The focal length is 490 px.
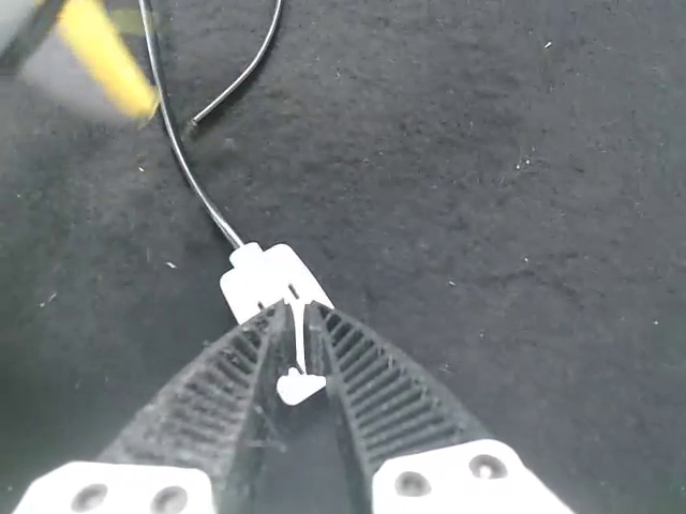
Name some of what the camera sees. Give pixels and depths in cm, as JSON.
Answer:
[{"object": "white two-prong plug", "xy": [270, 281], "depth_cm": 15.9}]

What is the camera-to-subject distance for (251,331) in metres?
0.116

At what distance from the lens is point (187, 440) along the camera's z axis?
84 mm

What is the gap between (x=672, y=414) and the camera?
187 millimetres

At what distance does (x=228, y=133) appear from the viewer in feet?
0.653

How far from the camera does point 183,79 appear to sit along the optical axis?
0.203 meters

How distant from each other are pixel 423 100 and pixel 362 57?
0.109ft

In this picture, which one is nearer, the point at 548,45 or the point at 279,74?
the point at 279,74

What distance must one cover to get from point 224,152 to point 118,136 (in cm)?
4.1

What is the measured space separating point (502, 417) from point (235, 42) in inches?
7.35

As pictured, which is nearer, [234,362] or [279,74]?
[234,362]

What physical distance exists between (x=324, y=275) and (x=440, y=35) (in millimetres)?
126

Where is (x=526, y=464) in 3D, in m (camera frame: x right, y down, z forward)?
(0.068, 0.077, 0.176)

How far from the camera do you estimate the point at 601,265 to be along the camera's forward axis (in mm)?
202

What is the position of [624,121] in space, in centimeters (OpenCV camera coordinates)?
(13.1, -5.9, 22.3)

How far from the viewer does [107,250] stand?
0.592 ft

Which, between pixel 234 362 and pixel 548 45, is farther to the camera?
pixel 548 45

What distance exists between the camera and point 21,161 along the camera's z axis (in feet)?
0.612
